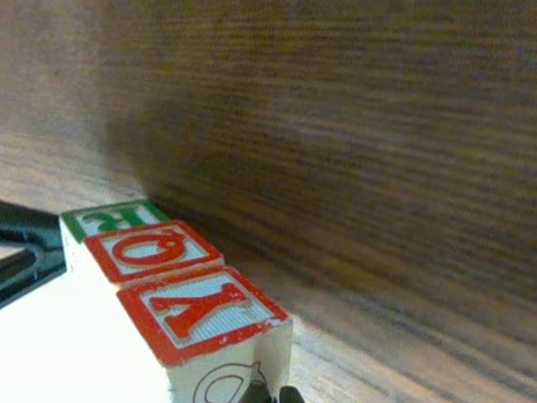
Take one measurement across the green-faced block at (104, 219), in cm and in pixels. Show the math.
Actual size ≈ 2.9 cm
Edge pixels: (69, 228), (154, 207)
Apparent size = √((154 - 69)² + (228 - 207)²) = 88 px
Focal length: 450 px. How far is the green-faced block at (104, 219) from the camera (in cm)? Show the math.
Distance = focal length · actual size / apparent size = 450 · 2.9 / 88 = 14.8 cm
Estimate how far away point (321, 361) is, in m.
0.126
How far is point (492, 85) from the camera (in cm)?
7.9
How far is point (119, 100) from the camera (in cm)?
15.7
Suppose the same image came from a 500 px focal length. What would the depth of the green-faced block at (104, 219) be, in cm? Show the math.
Distance = focal length · actual size / apparent size = 500 · 2.9 / 88 = 16.5 cm
